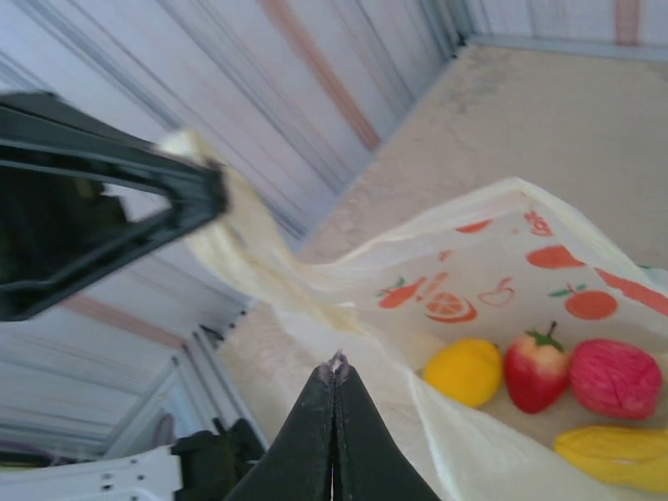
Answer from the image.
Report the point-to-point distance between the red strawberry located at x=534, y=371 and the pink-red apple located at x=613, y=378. 64 millimeters.
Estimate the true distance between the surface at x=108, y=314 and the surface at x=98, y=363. 96 millimeters.
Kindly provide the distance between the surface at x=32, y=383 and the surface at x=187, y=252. 307 millimeters.
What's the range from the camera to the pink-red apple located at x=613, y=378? 337 millimeters.
